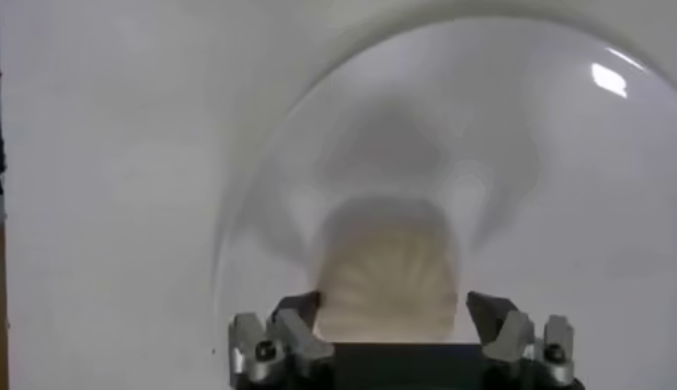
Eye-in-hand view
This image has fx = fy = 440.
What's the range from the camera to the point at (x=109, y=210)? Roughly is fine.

10 in.

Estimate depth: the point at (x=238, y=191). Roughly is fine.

10 in.

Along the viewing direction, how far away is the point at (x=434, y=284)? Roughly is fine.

10 in.

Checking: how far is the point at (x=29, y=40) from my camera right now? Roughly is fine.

10 in.

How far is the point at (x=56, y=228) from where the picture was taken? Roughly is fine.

10 in.

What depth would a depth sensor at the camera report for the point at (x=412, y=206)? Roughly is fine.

10 in.

